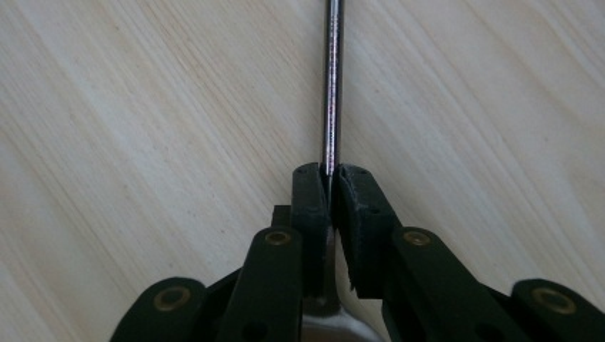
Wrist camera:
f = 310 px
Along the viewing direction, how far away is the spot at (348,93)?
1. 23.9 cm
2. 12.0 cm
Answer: 2.
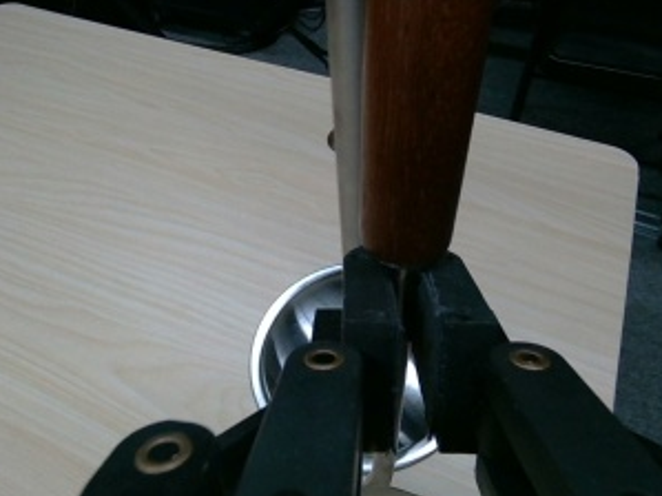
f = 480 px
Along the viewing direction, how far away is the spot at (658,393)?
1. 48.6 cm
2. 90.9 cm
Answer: 2.
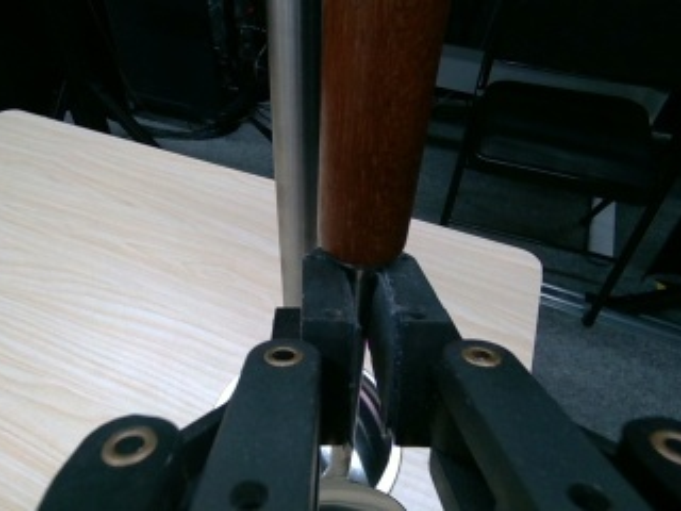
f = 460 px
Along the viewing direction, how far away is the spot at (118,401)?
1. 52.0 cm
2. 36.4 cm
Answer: 2.
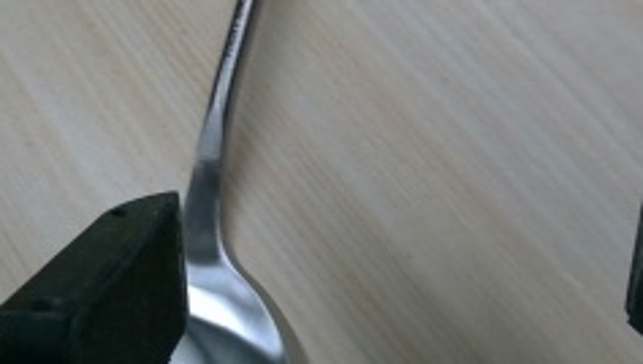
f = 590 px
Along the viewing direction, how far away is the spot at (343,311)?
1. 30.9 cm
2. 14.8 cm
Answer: 2.
